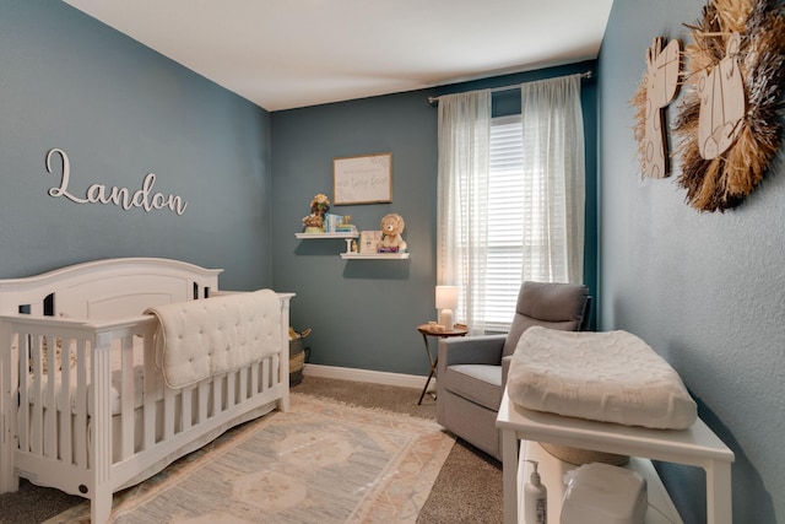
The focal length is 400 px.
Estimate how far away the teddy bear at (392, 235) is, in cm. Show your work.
Edge pixels: (392, 213), (392, 253)
Actual size ~ 33.7 cm
Size in pixels = 253 - 213 = 40 px
Depth = focal length * actual size / size in pixels = 400 * 33.7 / 40 = 337.0 cm
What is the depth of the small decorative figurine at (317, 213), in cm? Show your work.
Edge pixels: (320, 193), (311, 232)
Actual size ~ 36.5 cm
Size in pixels = sqrt((320 - 311)**2 + (232 - 193)**2) = 40 px
Depth = focal length * actual size / size in pixels = 400 * 36.5 / 40 = 365.0 cm
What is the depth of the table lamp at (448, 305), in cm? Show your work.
Edge pixels: (446, 285), (446, 330)
Actual size ~ 34.2 cm
Size in pixels = 330 - 285 = 45 px
Depth = focal length * actual size / size in pixels = 400 * 34.2 / 45 = 304.0 cm
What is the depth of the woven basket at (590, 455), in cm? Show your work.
Edge pixels: (541, 446), (629, 460)
Actual size ~ 27.6 cm
Size in pixels = sqrt((629 - 541)**2 + (460 - 446)**2) = 89 px
Depth = focal length * actual size / size in pixels = 400 * 27.6 / 89 = 124.0 cm
